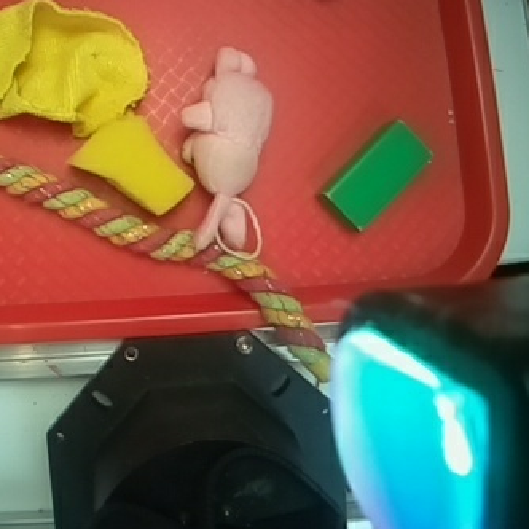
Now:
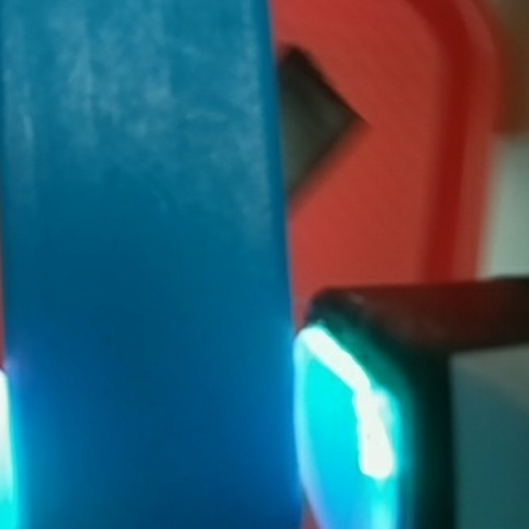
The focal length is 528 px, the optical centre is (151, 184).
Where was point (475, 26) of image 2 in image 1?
out of view
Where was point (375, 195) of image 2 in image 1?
out of view
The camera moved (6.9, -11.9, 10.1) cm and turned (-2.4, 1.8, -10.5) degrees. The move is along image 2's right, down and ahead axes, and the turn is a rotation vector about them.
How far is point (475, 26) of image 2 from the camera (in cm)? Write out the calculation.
In image 1: out of view, so can't triangulate
Estimated depth ≈ 20.4 cm
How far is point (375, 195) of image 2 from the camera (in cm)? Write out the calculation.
In image 1: out of view, so can't triangulate
Estimated depth ≈ 21.0 cm
